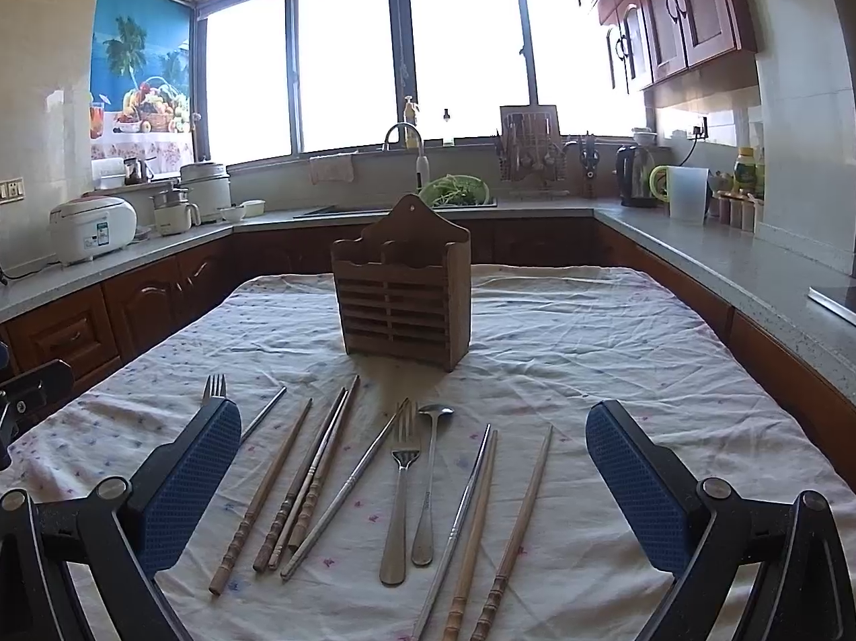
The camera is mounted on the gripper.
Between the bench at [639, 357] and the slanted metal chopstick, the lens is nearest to the slanted metal chopstick.
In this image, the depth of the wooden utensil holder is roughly 0.447 m.
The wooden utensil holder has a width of 0.158 m.
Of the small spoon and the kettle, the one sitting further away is the kettle.
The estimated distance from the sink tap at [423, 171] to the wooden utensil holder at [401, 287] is 1.483 m.
